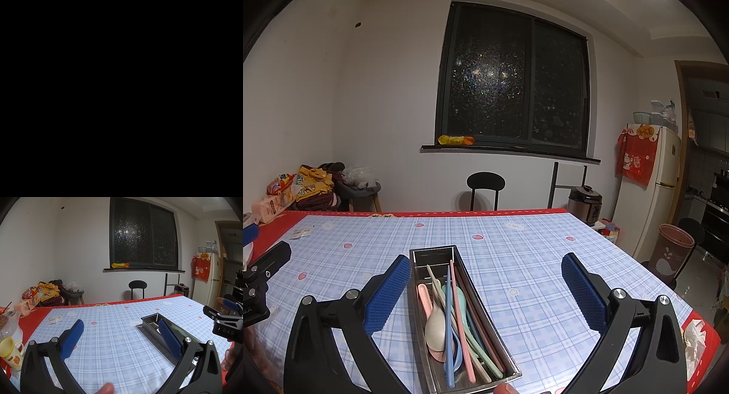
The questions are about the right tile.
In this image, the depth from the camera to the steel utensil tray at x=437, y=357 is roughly 16.7 cm.
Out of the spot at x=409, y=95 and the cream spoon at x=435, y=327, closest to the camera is the cream spoon at x=435, y=327.
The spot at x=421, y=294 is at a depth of 27.3 cm.
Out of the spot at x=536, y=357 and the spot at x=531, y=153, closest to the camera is the spot at x=536, y=357.
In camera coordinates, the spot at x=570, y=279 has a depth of 8.7 cm.
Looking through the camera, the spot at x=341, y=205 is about 87.6 cm away.
